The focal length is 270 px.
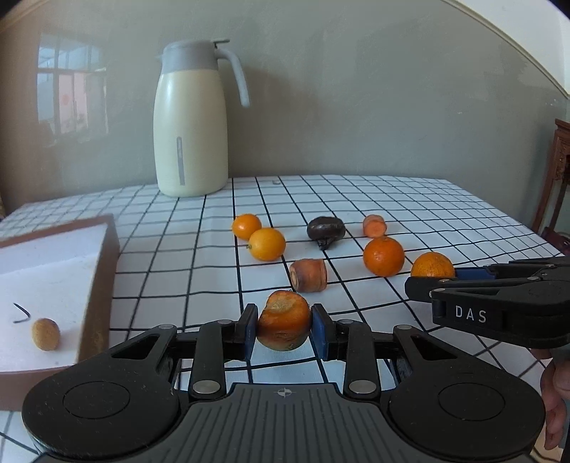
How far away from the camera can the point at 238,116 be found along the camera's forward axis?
0.49 metres

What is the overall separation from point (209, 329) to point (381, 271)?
0.20 m

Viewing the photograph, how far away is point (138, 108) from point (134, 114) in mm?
14

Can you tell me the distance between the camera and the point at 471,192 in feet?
2.25

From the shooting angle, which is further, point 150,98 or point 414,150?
point 414,150

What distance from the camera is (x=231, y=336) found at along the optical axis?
10.0cm

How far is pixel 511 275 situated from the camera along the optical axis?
0.15m

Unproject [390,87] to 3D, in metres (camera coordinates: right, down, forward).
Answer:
(0.247, -0.370, 0.505)

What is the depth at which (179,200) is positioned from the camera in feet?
1.37

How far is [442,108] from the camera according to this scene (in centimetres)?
54.5

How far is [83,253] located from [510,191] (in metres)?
1.21

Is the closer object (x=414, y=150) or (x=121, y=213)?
(x=121, y=213)

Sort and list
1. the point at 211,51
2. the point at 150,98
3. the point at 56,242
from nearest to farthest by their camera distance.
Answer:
1. the point at 56,242
2. the point at 211,51
3. the point at 150,98

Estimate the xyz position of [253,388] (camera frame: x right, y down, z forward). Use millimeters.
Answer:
(-8, 36, 60)

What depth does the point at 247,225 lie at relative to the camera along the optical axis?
295mm

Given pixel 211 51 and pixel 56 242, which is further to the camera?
pixel 211 51

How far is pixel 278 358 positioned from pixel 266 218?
22.7 cm

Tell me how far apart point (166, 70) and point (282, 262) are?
1.186 feet

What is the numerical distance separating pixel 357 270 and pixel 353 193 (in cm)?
24.3

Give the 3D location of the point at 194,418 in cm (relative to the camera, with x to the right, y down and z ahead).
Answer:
(-2.0, 3.9, 4.8)

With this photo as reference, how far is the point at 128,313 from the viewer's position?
0.20 metres

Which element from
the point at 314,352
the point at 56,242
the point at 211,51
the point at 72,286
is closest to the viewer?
the point at 314,352

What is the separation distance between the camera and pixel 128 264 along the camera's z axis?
257 mm
